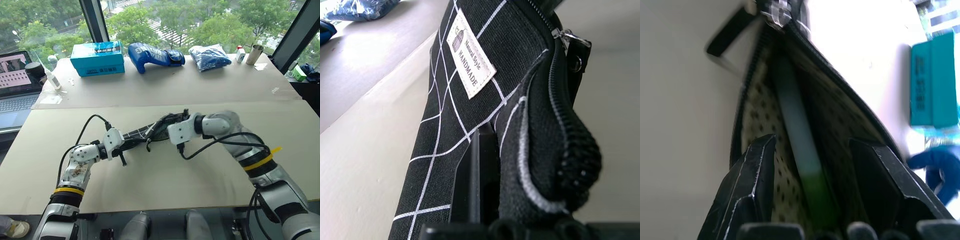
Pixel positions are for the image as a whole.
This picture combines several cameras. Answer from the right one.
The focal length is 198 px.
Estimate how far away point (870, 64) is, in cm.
30.3
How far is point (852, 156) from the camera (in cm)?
9.5
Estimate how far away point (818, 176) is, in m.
0.133
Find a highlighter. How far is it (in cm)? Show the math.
Pixel: (805, 165)
Endpoints: (791, 145), (812, 139)
Apparent size = √((812 - 791)² + (145 - 139)²) = 22 px
Real size ≈ 1.6 cm
Depth = focal length × real size / apparent size = 198 × 1.6 / 22 = 14.4 cm
